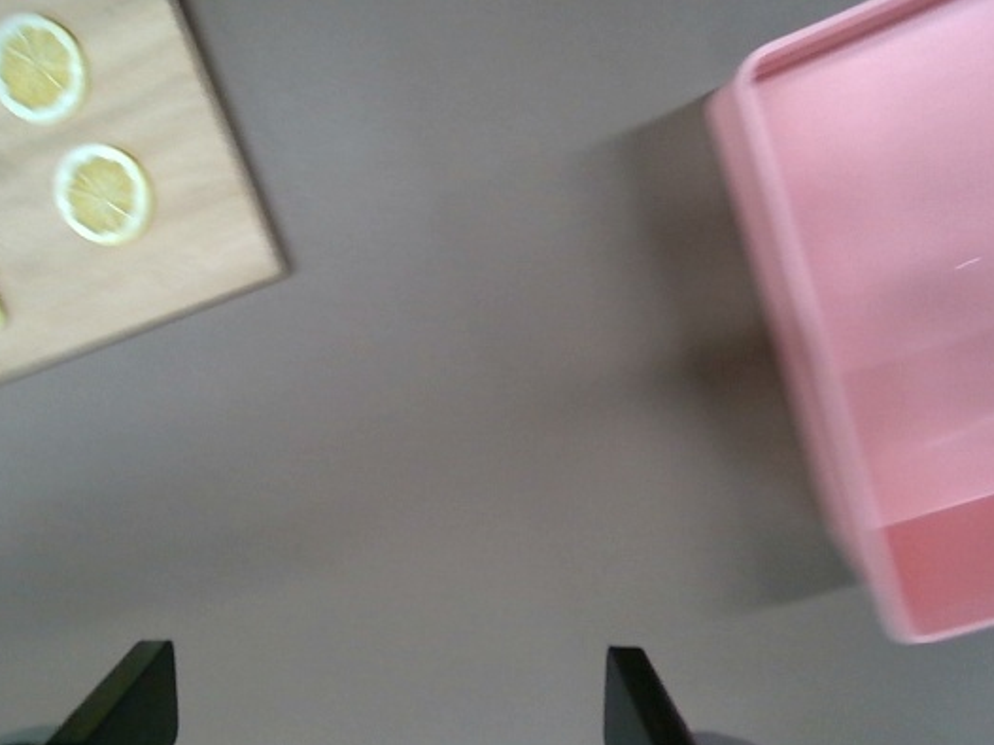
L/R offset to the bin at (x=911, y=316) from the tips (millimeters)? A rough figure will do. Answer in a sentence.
It comes to 296 mm right.
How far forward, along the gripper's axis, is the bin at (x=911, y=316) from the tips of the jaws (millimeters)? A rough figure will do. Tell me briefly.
282 mm ahead.
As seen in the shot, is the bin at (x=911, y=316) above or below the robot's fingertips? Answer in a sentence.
In the shot, the bin at (x=911, y=316) is above the robot's fingertips.
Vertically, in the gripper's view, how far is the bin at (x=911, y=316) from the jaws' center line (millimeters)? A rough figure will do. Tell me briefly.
Should be 74 mm up.
